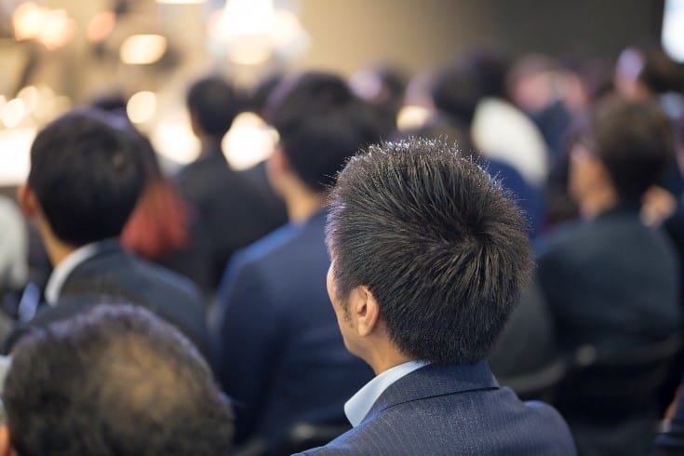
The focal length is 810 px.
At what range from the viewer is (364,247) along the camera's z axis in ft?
2.94

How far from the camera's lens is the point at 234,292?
70.1 inches

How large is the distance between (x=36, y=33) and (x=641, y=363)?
404 cm

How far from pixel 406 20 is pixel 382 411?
671 cm

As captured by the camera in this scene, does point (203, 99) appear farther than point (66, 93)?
No

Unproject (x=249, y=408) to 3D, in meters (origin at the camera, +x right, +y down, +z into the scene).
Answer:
(-0.21, 0.41, 1.83)

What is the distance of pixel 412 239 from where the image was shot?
2.87 ft

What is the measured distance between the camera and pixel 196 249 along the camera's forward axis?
2.65m

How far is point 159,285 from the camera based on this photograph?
159 centimetres

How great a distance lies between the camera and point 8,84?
4.44 m

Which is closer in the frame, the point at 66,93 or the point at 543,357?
the point at 543,357

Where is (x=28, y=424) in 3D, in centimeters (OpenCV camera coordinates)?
(-31, 19, 80)

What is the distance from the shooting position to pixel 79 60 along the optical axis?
529 centimetres

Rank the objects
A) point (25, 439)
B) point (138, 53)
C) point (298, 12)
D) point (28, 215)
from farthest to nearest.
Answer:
1. point (298, 12)
2. point (138, 53)
3. point (28, 215)
4. point (25, 439)

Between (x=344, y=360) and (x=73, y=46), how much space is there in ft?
14.0

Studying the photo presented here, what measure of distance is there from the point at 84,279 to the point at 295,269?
0.43 m

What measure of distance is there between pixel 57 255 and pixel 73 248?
4 centimetres

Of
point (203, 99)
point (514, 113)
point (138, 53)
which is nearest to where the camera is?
point (203, 99)

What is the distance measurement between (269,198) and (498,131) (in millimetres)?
1401

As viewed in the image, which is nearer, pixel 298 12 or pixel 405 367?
pixel 405 367

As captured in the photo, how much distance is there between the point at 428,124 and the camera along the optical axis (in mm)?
2402

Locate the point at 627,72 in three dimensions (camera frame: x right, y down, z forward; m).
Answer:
(1.38, -0.76, 3.93)

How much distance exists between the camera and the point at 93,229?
1.56 meters
